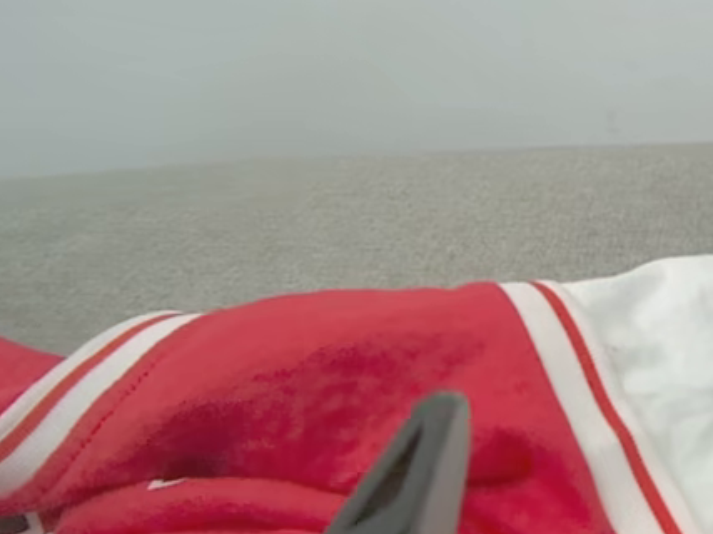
The surface at (207,137) appears at a camera distance of 69.2 centimeters.
Measured from the camera, the farther of the surface at (298,409) and the surface at (184,97) is the surface at (184,97).
Between the surface at (600,107) and the surface at (336,309), the one that lies farther from the camera is the surface at (600,107).
Weighing the surface at (581,336) against the surface at (284,14) for camera distance, the nearer is the surface at (581,336).
As the crow flies, the surface at (581,336) to the surface at (336,309) is 6.0 centimeters.
As the crow flies, the surface at (284,14) to the surface at (600,107) is 22.0 centimeters.
